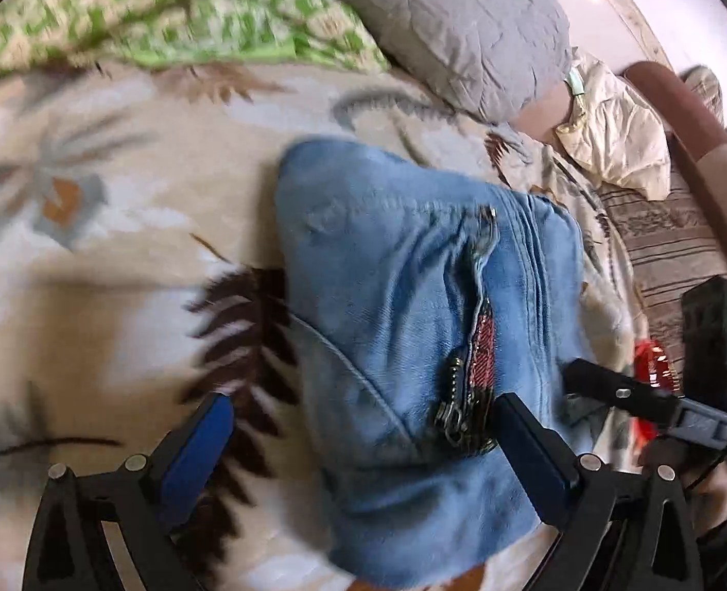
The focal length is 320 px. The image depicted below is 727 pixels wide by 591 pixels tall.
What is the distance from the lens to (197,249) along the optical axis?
15.4 centimetres

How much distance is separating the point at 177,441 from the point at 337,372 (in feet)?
0.197

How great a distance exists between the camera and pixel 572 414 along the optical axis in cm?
14.0

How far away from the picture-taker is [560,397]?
0.143 m

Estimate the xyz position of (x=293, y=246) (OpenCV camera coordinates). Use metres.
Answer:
(-0.032, -0.023, 0.144)

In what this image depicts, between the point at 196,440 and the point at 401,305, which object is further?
the point at 401,305

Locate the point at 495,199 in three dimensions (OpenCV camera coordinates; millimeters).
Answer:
(73, -54, 159)

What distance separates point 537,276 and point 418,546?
141 mm

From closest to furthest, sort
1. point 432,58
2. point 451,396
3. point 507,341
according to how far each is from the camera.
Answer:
point 451,396, point 507,341, point 432,58

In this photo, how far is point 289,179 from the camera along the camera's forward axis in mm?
161

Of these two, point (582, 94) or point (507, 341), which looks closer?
point (507, 341)

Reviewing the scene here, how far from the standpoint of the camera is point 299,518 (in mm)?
120

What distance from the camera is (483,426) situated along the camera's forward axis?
0.100 meters

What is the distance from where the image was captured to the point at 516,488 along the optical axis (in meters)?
0.098

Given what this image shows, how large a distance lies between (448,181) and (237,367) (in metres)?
0.141

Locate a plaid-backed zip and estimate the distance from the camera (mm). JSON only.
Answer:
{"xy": [480, 358], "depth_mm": 108}

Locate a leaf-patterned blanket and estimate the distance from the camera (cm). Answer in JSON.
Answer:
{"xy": [103, 272], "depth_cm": 12.2}

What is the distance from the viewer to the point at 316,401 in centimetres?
11.9

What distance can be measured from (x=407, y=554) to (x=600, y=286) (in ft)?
1.190

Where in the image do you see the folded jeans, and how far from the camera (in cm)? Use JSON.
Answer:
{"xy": [413, 343], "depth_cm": 10.6}
